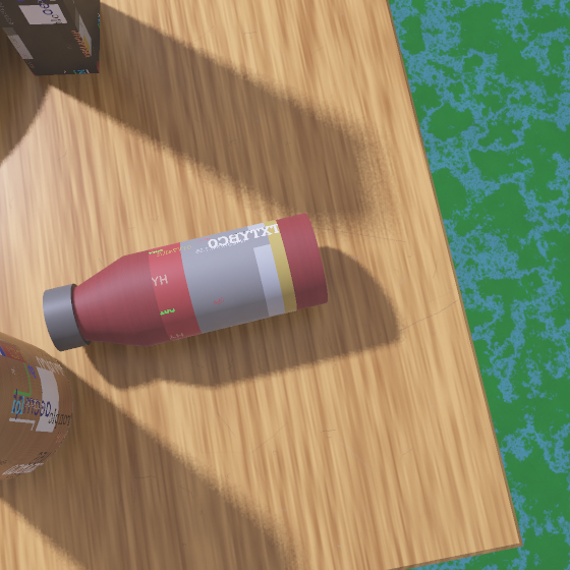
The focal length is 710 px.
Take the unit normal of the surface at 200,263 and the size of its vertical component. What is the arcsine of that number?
77°
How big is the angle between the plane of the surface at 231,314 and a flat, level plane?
61°
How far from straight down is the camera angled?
13°
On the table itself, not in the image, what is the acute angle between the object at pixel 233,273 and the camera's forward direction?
76°
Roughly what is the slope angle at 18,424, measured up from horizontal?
90°
